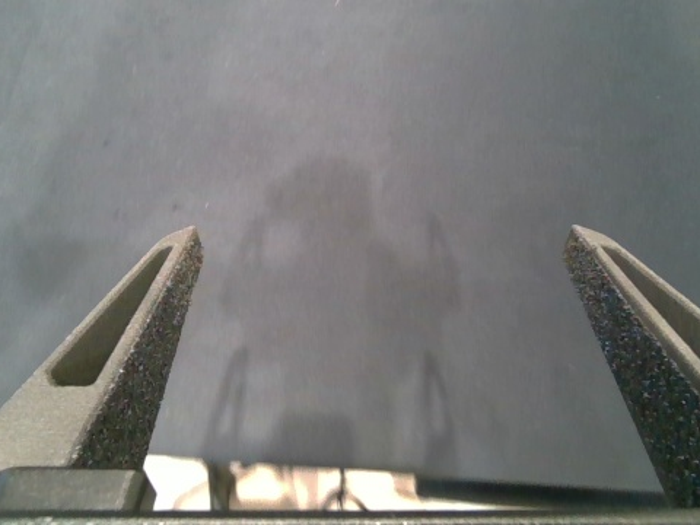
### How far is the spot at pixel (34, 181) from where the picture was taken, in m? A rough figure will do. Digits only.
0.26

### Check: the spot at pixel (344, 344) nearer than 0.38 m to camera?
yep

